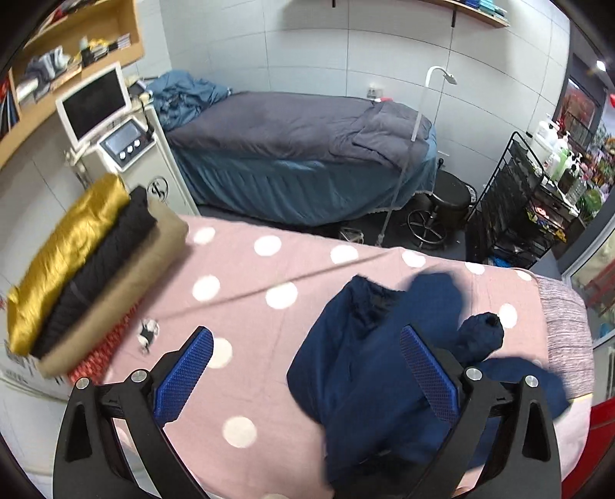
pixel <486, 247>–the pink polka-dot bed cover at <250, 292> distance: 1.237 m
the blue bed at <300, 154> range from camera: 0.952 m
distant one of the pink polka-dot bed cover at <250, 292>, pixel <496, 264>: Pixel <496, 264>
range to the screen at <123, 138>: 0.673 m
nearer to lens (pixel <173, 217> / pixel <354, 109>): Pixel <173, 217>
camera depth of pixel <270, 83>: 1.354 m
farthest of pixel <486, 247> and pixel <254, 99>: Pixel <254, 99>
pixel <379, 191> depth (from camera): 0.959 m
